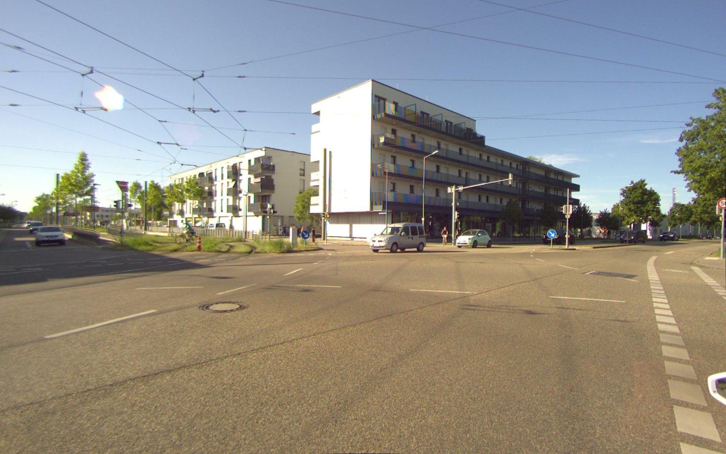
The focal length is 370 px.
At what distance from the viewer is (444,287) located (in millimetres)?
8493

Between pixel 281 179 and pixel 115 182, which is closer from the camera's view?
pixel 115 182

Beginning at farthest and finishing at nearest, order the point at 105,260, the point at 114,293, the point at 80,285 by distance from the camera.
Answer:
the point at 105,260
the point at 80,285
the point at 114,293

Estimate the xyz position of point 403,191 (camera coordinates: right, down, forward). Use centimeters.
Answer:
(432, -421, 4289)

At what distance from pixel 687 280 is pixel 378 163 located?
92.5 ft

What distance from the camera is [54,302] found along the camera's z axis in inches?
256

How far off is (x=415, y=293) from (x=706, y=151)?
117 feet

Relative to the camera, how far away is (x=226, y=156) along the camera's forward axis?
6708cm

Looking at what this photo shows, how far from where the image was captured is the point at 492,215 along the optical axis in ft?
178

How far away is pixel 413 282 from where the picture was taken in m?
8.92

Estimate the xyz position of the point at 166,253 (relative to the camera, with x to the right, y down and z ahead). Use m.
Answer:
(-9.87, 1.13, 18.47)

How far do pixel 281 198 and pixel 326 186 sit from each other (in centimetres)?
1803

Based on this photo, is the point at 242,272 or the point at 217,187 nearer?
the point at 242,272

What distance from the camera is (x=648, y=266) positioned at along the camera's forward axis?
13819mm

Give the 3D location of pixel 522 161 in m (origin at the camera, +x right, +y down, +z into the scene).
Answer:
(26.13, -10.90, 62.01)

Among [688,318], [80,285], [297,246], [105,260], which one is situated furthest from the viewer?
[297,246]

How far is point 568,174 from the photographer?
79522mm

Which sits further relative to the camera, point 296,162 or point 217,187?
point 217,187

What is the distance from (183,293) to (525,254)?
15.7m

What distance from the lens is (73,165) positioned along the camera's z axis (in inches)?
1635

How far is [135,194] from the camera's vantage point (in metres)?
74.2

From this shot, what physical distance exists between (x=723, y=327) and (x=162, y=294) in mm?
9608

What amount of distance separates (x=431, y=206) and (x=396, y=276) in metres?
35.2
